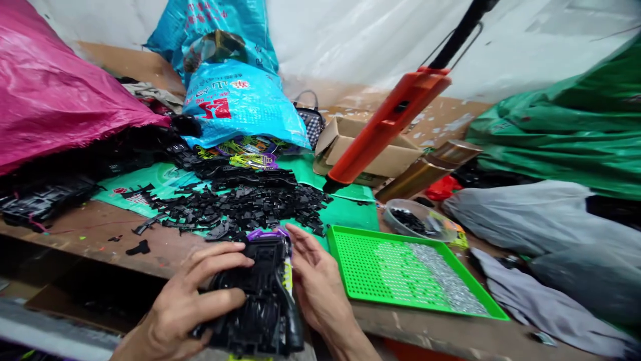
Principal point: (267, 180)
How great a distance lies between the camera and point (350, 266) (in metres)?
0.289

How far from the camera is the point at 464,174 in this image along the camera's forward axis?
0.639 meters

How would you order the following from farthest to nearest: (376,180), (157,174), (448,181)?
(448,181), (376,180), (157,174)

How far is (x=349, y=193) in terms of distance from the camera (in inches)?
18.81

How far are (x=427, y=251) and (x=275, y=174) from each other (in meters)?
0.421

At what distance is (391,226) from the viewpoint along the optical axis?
1.289 feet

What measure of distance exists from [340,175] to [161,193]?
39.9 centimetres

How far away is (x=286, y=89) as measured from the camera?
667mm

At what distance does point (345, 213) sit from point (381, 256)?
13.4 centimetres

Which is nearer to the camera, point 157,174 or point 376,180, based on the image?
point 157,174

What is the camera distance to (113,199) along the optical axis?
35.9 centimetres

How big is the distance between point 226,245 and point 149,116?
0.400 meters

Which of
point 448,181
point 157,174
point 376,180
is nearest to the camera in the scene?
point 157,174

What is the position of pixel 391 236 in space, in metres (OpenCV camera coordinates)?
(0.278, 0.167, 0.350)

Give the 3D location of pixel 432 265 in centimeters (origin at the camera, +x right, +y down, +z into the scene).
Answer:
(33.7, 22.8, 31.7)

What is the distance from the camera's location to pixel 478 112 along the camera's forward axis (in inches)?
25.85

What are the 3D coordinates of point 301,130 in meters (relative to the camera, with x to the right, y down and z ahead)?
(0.120, -0.228, 0.543)

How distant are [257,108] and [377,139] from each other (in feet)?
1.385

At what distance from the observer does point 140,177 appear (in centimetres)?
43.4

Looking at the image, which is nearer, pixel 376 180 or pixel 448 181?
pixel 376 180

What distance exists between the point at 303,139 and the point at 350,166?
337mm

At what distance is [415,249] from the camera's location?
0.342 meters
